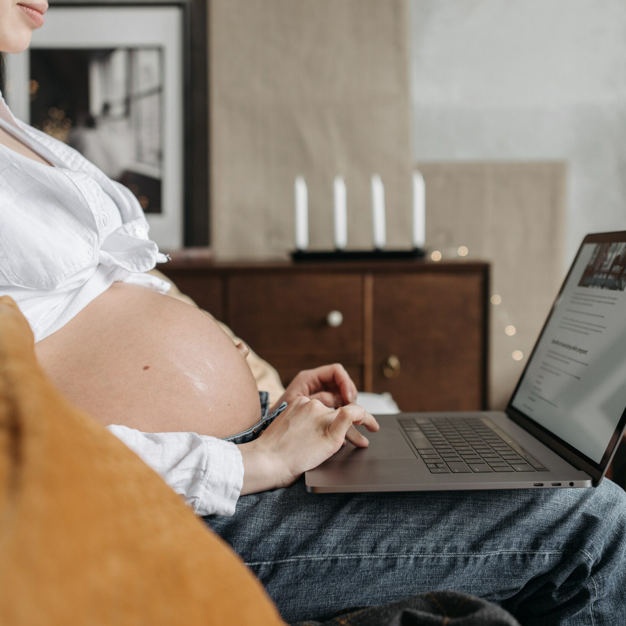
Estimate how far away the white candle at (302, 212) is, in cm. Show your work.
Edge pixels: (301, 175), (302, 249)
Physical span ≈ 22.5 cm
Apparent span = √((302 − 301)² + (249 − 175)²) = 74 px
Focal length ≈ 640 px
Distance from the camera = focal length × physical span ÷ apparent span = 640 × 22.5 ÷ 74 = 194.6 cm
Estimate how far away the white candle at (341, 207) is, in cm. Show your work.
Edge pixels: (340, 176), (340, 249)
Physical span ≈ 22.2 cm
Apparent span = 249 − 176 = 73 px
Distance from the camera = focal length × physical span ÷ apparent span = 640 × 22.2 ÷ 73 = 194.6 cm
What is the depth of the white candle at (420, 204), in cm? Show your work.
Edge pixels: (419, 171), (419, 247)
Physical span ≈ 22.6 cm
Apparent span = 247 − 171 = 76 px
Distance from the camera = focal length × physical span ÷ apparent span = 640 × 22.6 ÷ 76 = 190.3 cm
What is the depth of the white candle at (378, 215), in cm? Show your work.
Edge pixels: (377, 173), (380, 248)
Physical span ≈ 22.1 cm
Apparent span = √((380 − 377)² + (248 − 173)²) = 75 px
Distance from the camera = focal length × physical span ÷ apparent span = 640 × 22.1 ÷ 75 = 188.6 cm
